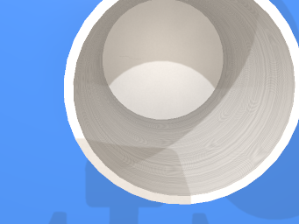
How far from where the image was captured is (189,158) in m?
0.17

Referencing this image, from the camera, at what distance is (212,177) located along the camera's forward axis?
145 mm

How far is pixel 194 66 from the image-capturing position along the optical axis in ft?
0.77

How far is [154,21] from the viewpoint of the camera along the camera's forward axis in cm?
22.7

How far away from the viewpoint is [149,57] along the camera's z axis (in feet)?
0.76

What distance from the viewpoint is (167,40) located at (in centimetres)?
22.9

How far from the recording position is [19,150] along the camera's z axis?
0.25 metres

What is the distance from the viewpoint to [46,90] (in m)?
0.24
